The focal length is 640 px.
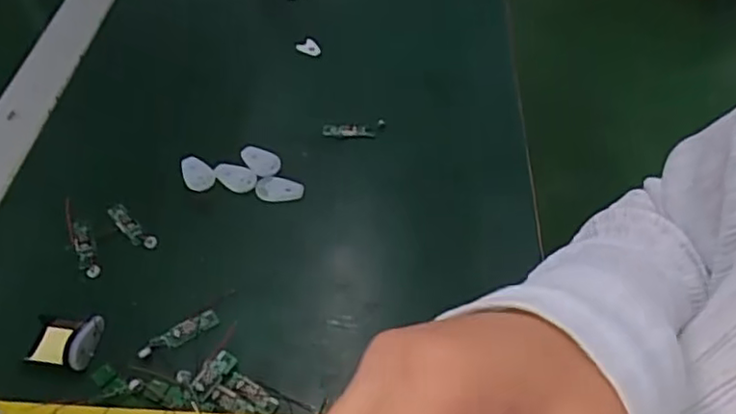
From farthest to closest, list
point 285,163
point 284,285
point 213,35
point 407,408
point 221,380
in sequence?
point 213,35 > point 285,163 > point 284,285 > point 221,380 > point 407,408

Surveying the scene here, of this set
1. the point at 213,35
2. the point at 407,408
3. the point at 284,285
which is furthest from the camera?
the point at 213,35

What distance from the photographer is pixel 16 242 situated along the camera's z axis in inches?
17.90

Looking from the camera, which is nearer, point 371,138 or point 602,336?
point 602,336

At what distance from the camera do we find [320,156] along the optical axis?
51.1 centimetres

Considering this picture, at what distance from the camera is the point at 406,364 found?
0.151 metres

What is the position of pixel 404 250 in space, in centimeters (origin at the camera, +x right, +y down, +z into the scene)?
(2.6, 3.2, 46.6)

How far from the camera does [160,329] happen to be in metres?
0.409

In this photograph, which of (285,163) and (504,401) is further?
(285,163)

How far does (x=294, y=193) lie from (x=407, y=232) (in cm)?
9.0

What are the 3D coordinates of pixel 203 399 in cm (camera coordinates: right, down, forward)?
(-9.7, 11.3, 37.7)

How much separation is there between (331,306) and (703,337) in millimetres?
243

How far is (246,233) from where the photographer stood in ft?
1.508

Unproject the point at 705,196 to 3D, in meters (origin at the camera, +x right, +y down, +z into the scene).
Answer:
(0.150, -0.005, 0.285)

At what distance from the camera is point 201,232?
463mm

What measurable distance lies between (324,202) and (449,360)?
0.337 meters

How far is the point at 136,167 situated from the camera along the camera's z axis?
1.625 feet

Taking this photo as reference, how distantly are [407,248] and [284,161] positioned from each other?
0.418 ft

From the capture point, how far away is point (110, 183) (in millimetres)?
488

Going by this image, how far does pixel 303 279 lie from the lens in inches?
17.18

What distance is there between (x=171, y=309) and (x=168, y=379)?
1.96 inches

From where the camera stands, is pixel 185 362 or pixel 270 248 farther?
pixel 270 248

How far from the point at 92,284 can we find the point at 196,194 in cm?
10.0
